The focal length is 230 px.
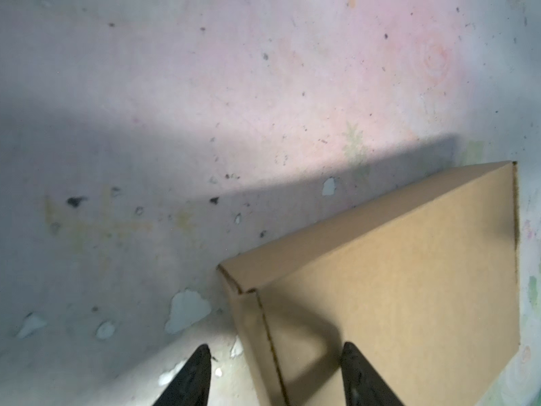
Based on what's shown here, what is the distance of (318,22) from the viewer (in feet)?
0.45

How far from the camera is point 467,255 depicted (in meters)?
0.14

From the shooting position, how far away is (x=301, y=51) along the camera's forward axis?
133 mm

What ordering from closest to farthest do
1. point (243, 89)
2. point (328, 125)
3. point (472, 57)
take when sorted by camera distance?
1. point (243, 89)
2. point (328, 125)
3. point (472, 57)

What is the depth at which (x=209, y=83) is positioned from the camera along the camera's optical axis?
0.366 feet

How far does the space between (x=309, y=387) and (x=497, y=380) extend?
0.32 metres

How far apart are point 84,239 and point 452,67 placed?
0.27 m

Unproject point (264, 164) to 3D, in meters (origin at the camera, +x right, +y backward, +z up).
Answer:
(-0.003, -0.122, 0.018)

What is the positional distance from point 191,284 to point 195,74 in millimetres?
90

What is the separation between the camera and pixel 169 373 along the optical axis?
0.329ft

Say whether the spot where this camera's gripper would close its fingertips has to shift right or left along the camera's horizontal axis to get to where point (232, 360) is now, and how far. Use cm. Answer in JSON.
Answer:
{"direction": "left", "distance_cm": 2.0}

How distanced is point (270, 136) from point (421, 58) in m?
0.14

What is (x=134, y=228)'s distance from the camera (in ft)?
0.32

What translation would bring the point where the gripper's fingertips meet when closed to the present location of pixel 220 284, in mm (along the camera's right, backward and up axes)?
(-25, -21, 20)

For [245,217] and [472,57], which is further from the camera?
[472,57]

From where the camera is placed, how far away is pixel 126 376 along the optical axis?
93 mm

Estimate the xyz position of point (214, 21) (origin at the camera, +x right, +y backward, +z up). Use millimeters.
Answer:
(-26, -113, 78)

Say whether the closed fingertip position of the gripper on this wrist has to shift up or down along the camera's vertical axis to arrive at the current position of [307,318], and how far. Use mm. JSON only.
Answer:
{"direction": "up", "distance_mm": 18}

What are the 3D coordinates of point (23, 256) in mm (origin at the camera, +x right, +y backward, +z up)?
(-89, -82, -18)

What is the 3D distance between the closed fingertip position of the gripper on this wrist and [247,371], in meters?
0.04

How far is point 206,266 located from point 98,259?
0.04m

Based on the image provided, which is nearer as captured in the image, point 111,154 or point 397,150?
point 111,154

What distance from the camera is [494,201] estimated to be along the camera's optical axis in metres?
0.15

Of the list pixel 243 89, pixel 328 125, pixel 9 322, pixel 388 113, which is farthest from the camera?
pixel 388 113

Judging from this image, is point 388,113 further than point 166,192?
Yes

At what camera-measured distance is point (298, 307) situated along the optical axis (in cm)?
8.0

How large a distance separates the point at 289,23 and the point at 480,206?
15.2 centimetres
